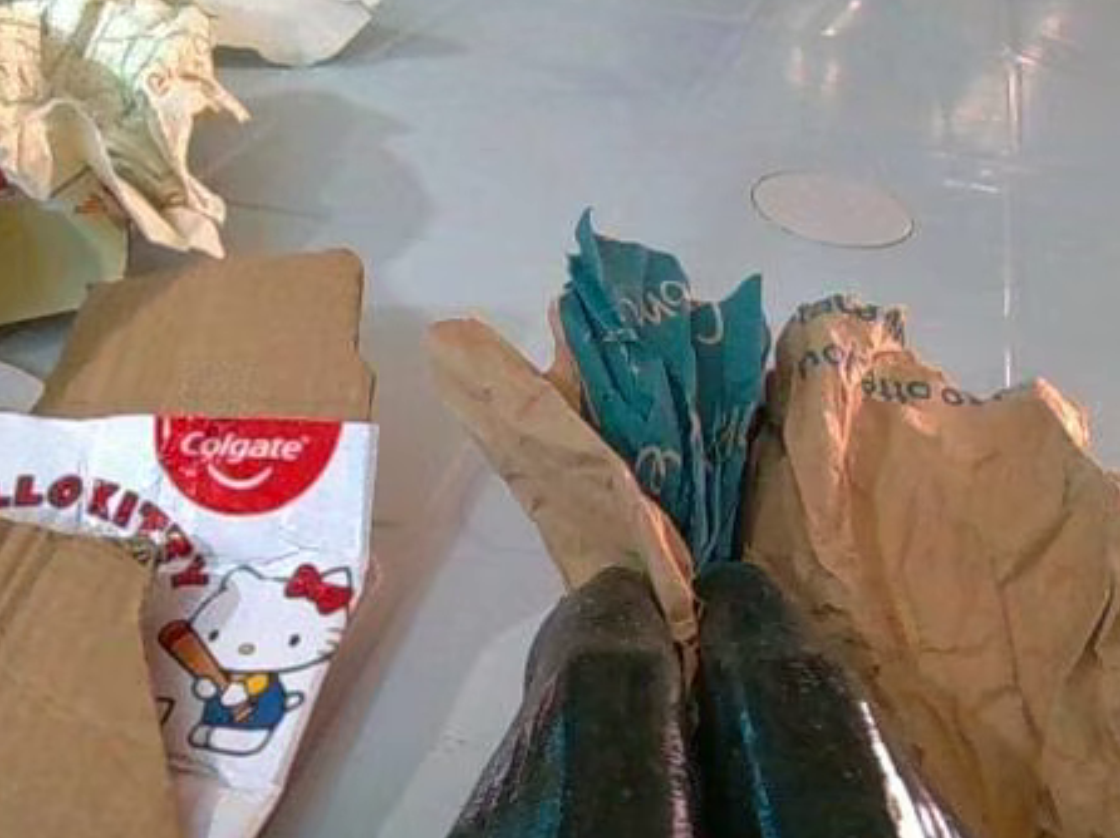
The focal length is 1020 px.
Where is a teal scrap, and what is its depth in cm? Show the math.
Position in the image: (671, 362)
Opposite edges: (580, 380), (754, 408)
Size in the image = sqrt((754 - 580)^2 + (408 - 380)^2) = 176 px
True size ≈ 2.0 cm
Distance = focal length * true size / size in the image = 1020 * 2.0 / 176 = 11.6 cm
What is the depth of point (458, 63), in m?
0.34
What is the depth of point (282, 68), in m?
0.33
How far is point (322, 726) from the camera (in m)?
0.15
